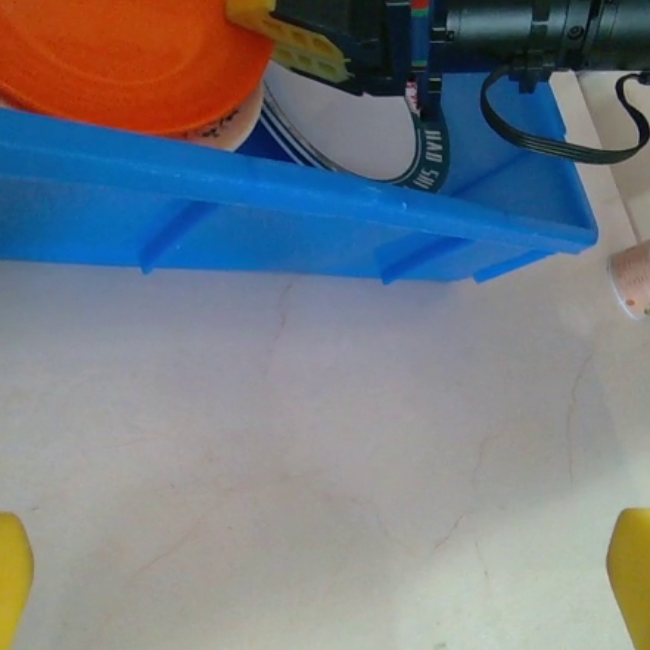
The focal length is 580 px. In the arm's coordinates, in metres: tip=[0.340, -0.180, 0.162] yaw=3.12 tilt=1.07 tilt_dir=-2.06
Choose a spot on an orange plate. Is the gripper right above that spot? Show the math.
Orange plate: at (136, 52)
Where the gripper would land: (49, 576)
Gap right in the image ≈ -0.016 m, ignoring height (the point only appears right of the landing spot because of the viewpoint)
Gap up in the image ≈ 0.195 m
Image right, in the arm's axes = (cos(yaw), sin(yaw)) = (cos(3.12), sin(3.12)) = (-1.000, 0.022)
Image up, in the arm's axes = (-sin(yaw), cos(yaw)) = (-0.022, -1.000)
Move = gap right · image right + gap up · image up = -0.016 · (-1.000, 0.022) + 0.195 · (-0.022, -1.000) = (0.012, -0.195) m
Goal = tip + move = (0.340, -0.180) + (0.012, -0.195) = (0.352, -0.375) m
Distance to move = √(0.012² + (-0.195)²) = 0.195 m
Lined up (within 0.02 m)? 0.195 ≥ 0.02, so no
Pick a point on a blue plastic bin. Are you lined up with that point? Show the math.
Blue plastic bin: at (152, 186)
Where the gripper would land: (49, 576)
Gap right in the image ≈ -0.016 m, ignoring height (the point only appears right of the landing spot because of the viewpoint)
Gap up in the image ≈ 0.097 m
Image right, in the arm's axes = (cos(yaw), sin(yaw)) = (cos(3.12), sin(3.12)) = (-1.000, 0.022)
Image up, in the arm's axes = (-sin(yaw), cos(yaw)) = (-0.022, -1.000)
Move = gap right · image right + gap up · image up = -0.016 · (-1.000, 0.022) + 0.097 · (-0.022, -1.000) = (0.014, -0.097) m
Goal = tip + move = (0.340, -0.180) + (0.014, -0.097) = (0.354, -0.277) m
Distance to move = √(0.014² + (-0.097)²) = 0.098 m
Lined up (within 0.02 m)? 0.098 ≥ 0.02, so no
